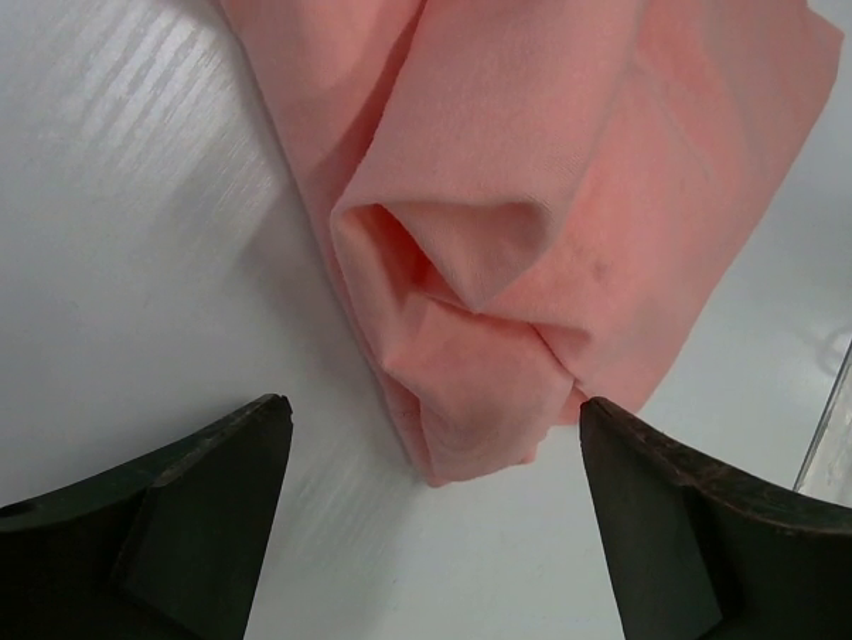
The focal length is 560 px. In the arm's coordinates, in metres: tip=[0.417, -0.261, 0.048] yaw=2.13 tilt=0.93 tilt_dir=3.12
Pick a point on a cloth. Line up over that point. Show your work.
Cloth: at (535, 174)
Where the gripper would land: (430, 400)
Gap right in the picture ≈ 0.003 m
Gap up in the picture ≈ 0.055 m
Picture right, in the arm's axes = (cos(yaw), sin(yaw)) = (cos(2.13), sin(2.13)) = (-0.531, 0.848)
Picture up, in the arm's axes = (-sin(yaw), cos(yaw)) = (-0.848, -0.531)
Move = gap right · picture right + gap up · picture up = 0.003 · (-0.531, 0.848) + 0.055 · (-0.848, -0.531) = (-0.048, -0.027) m
Goal = tip + move = (0.417, -0.261) + (-0.048, -0.027) = (0.369, -0.288) m
Distance to move = √((-0.048)² + (-0.027)²) = 0.055 m
Already lined up (within 0.02 m)? 0.055 ≥ 0.02, so no
